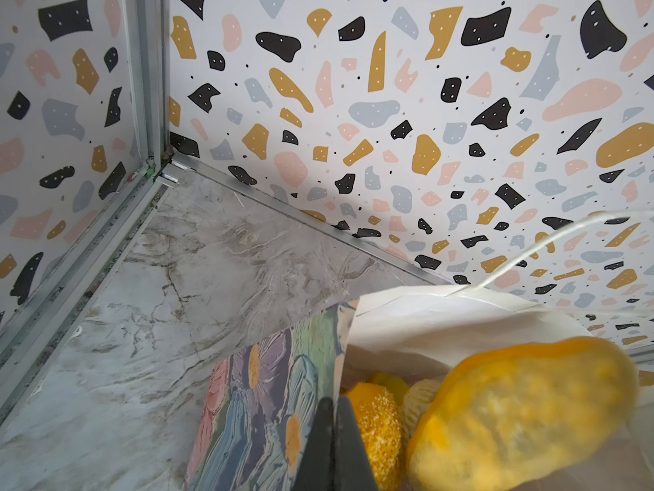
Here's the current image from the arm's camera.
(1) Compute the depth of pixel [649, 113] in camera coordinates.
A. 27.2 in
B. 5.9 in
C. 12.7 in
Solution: C.
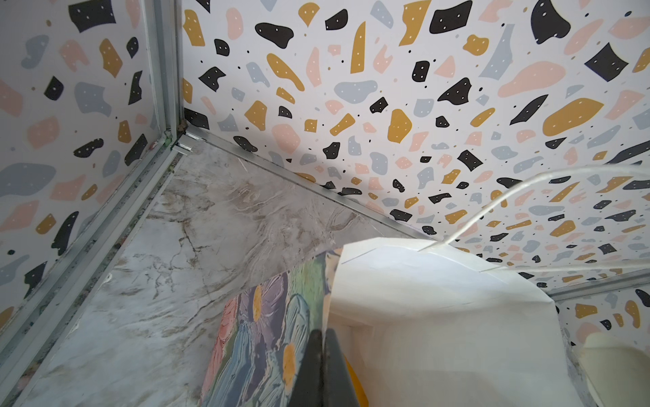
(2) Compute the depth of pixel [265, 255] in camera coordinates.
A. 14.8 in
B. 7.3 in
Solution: A.
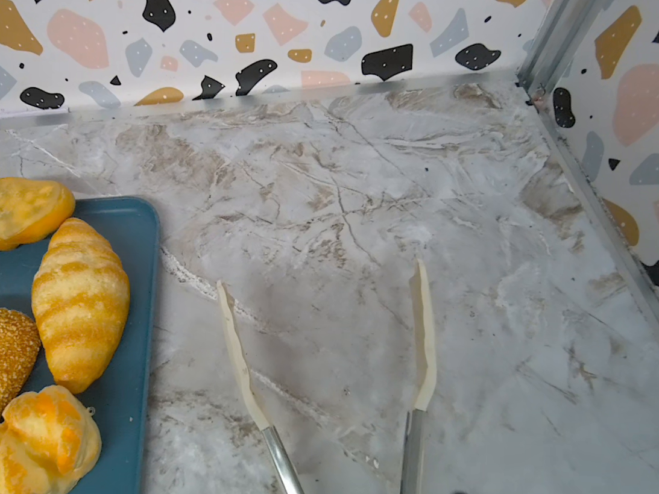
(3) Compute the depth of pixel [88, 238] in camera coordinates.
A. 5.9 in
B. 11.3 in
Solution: B.
